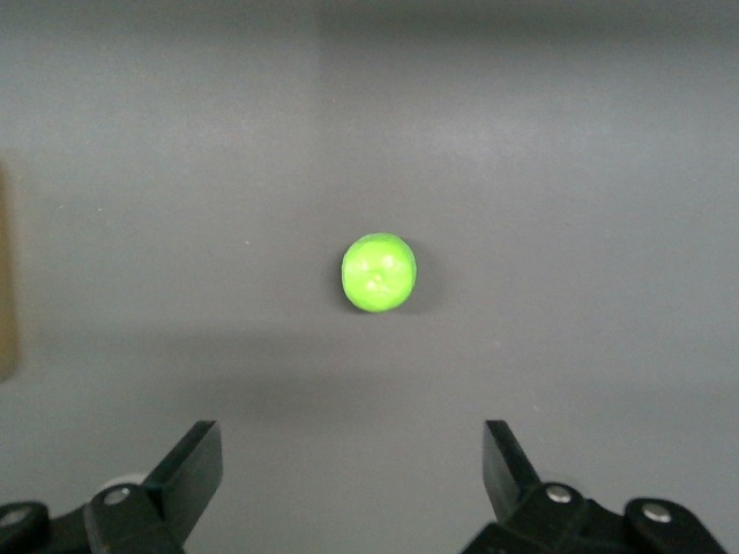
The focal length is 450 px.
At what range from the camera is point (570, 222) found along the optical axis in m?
0.47

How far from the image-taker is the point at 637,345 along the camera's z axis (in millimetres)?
483

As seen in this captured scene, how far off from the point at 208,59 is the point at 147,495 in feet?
1.50

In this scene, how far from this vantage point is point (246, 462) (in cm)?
51.8

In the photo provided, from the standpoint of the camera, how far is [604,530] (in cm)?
9.9

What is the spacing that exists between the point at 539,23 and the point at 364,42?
0.17 meters

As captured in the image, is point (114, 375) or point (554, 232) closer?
point (554, 232)

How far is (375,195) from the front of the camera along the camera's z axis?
0.47 meters

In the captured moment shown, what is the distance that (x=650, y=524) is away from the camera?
9.2 centimetres

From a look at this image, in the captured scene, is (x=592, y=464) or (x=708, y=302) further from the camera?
(x=592, y=464)

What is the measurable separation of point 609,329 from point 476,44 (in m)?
0.33

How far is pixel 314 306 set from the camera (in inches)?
19.21

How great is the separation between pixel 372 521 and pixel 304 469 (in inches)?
4.03

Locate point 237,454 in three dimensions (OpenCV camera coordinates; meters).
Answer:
(-0.157, 0.204, 0.517)

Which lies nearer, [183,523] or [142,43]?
[183,523]

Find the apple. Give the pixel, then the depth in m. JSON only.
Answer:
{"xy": [379, 272], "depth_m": 0.414}

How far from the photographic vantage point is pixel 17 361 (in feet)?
1.67

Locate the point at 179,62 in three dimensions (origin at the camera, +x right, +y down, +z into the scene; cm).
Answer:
(-19.8, -22.2, 45.5)
